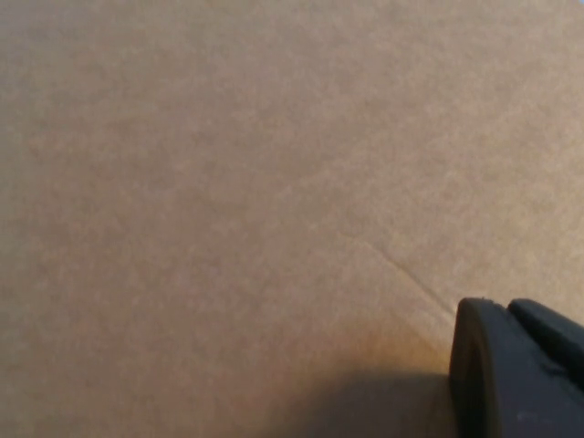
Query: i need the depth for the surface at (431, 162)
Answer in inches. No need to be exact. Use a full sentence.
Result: Looking through the camera, the surface at (431, 162) is about 6 inches away.
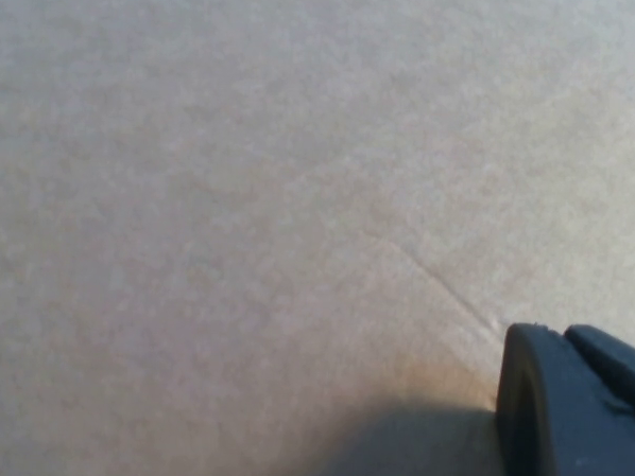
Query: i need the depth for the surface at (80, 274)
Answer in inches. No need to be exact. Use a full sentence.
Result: Looking through the camera, the surface at (80, 274) is about 5 inches away.
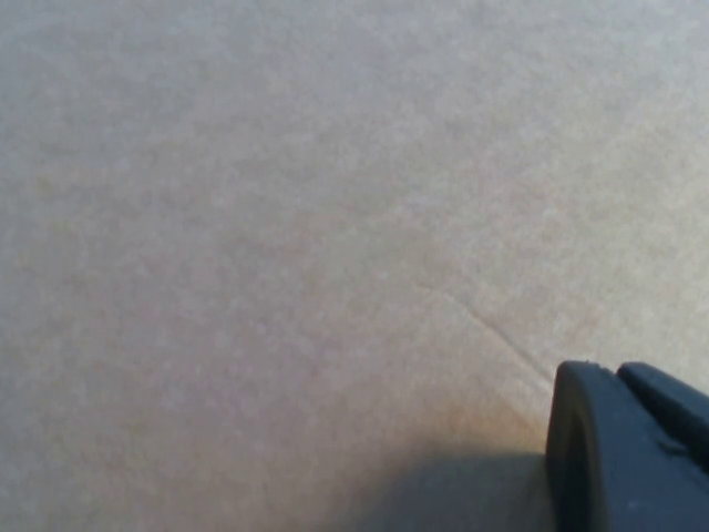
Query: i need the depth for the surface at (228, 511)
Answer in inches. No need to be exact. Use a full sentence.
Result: Looking through the camera, the surface at (228, 511) is about 4 inches away.
